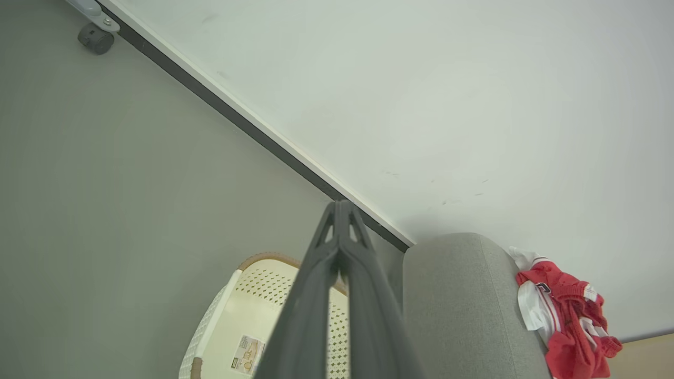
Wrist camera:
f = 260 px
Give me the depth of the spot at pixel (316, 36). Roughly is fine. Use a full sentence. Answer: The distance between the lens and the spot at pixel (316, 36) is 0.52 meters.
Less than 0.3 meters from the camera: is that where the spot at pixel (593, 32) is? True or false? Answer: False
